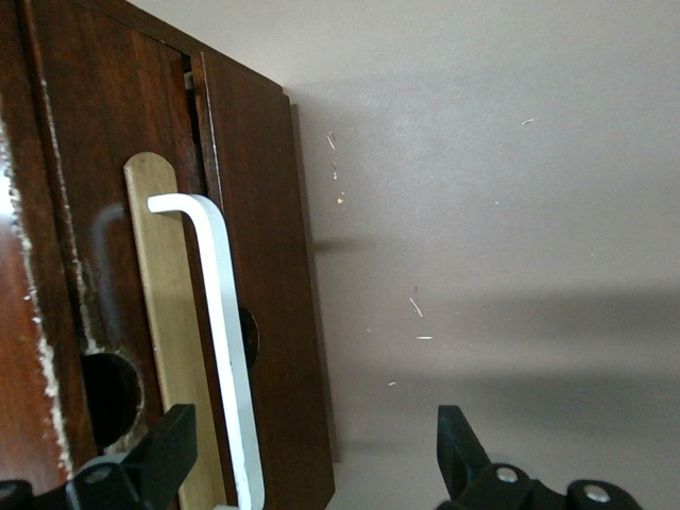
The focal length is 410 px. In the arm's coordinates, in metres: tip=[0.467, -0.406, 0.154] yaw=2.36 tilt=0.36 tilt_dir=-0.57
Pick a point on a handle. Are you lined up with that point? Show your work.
Handle: pixel (206, 218)
Going straight down, the gripper lands at: (403, 307)
Gap right in the image ≈ -0.055 m
Gap up in the image ≈ 0.078 m
Image right, in the arm's axes = (cos(yaw), sin(yaw)) = (cos(2.36), sin(2.36)) = (-0.710, 0.704)
Image up, in the arm's axes = (-sin(yaw), cos(yaw)) = (-0.704, -0.710)
Move = gap right × image right + gap up × image up = -0.055 × (-0.710, 0.704) + 0.078 × (-0.704, -0.710) = (-0.016, -0.094) m
Target = tip + move = (0.467, -0.406) + (-0.016, -0.094) = (0.451, -0.500) m
Length of the move = √((-0.016)² + (-0.094)²) = 0.095 m
Lined up (within 0.02 m)? 0.095 ≥ 0.02, so no
